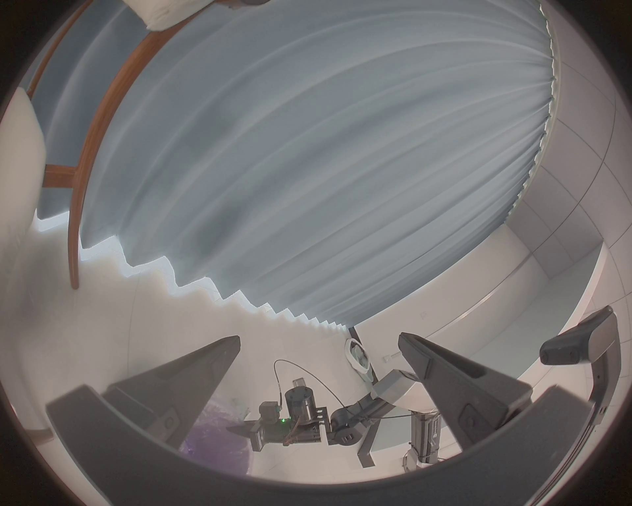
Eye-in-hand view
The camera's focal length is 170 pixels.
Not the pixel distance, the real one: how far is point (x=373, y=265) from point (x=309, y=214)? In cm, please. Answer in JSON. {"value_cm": 53.2}
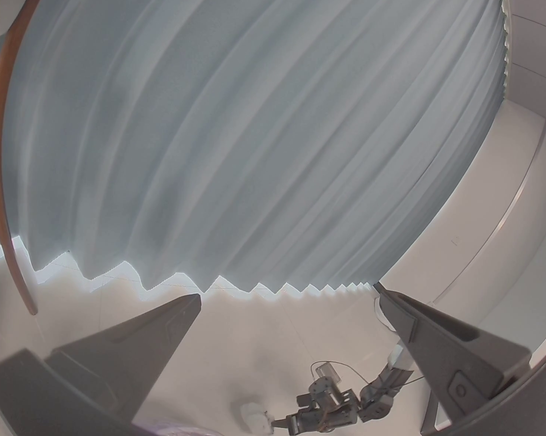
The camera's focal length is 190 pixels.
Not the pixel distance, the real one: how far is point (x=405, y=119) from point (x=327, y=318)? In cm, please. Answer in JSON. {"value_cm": 107.5}
